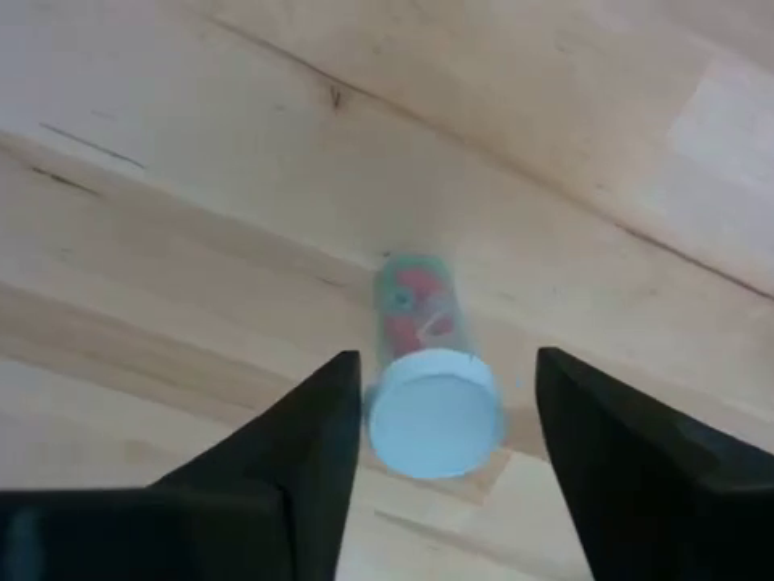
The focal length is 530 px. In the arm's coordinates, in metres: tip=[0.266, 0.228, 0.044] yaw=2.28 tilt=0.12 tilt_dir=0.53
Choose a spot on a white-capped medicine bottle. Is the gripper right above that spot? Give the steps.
White-capped medicine bottle: pixel (421, 380)
Where the gripper would land: (459, 375)
Gap right in the picture ≈ -0.008 m
Gap up in the picture ≈ 0.009 m
Picture right, in the arm's axes = (cos(yaw), sin(yaw)) = (cos(2.28), sin(2.28)) = (-0.651, 0.759)
Picture up, in the arm's axes = (-sin(yaw), cos(yaw)) = (-0.759, -0.651)
Move = gap right × picture right + gap up × picture up = -0.008 × (-0.651, 0.759) + 0.009 × (-0.759, -0.651) = (-0.002, -0.012) m
Target = tip + move = (0.266, 0.228) + (-0.002, -0.012) = (0.264, 0.216) m
Length of the move = √((-0.002)² + (-0.012)²) = 0.012 m
Lined up (within 0.02 m)? 0.012 < 0.02, so yes
